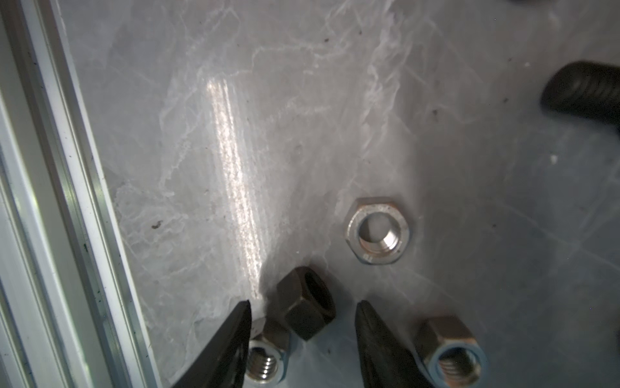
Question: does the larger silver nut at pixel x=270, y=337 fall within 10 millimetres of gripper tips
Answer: no

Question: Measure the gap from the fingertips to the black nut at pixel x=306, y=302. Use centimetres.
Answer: around 1.7 centimetres

